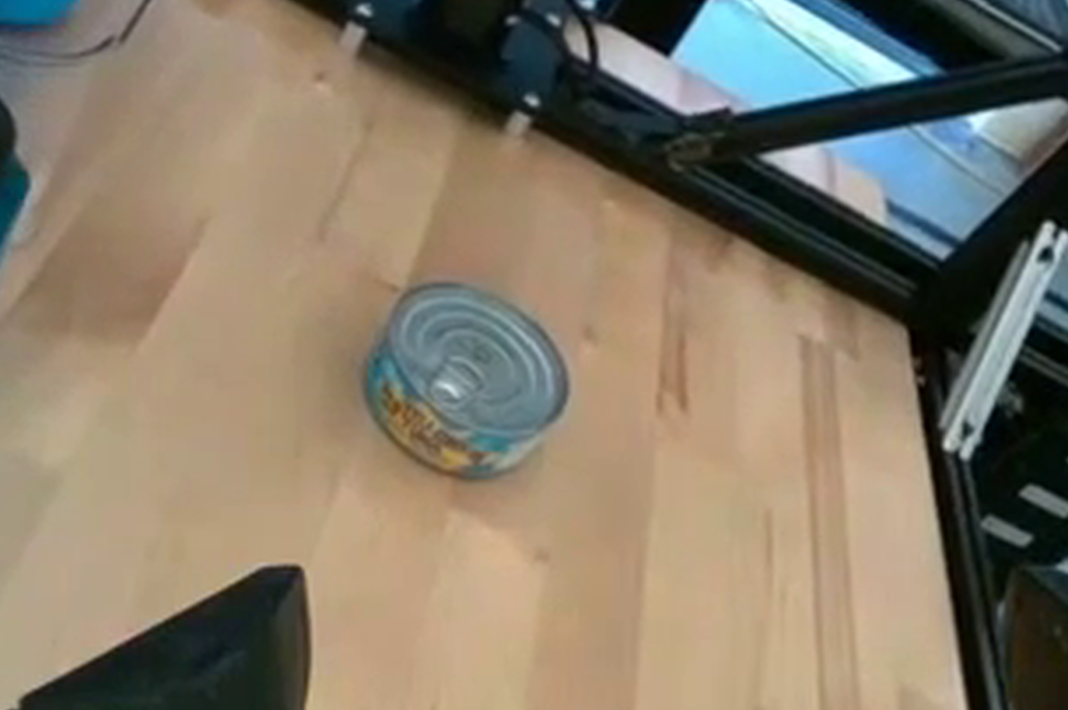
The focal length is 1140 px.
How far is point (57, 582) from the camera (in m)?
0.364
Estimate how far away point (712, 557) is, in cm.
51.3
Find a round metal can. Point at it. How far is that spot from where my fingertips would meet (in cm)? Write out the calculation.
Where the fingertips would meet: at (644, 619), depth ≈ 11.0 cm
Round metal can: at (463, 372), depth ≈ 48.2 cm
Ahead = object depth − fingertip depth = 48.2 − 11.0 = 37.2 cm
Right of the fingertips ≈ -4.2 cm
Down from the fingertips ≈ -4.0 cm
Total distance = √(ahead² + right² + down²) = √(37.2² + (-4.2)² + (-4.0)²) = 37.6 cm
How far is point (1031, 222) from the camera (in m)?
0.751
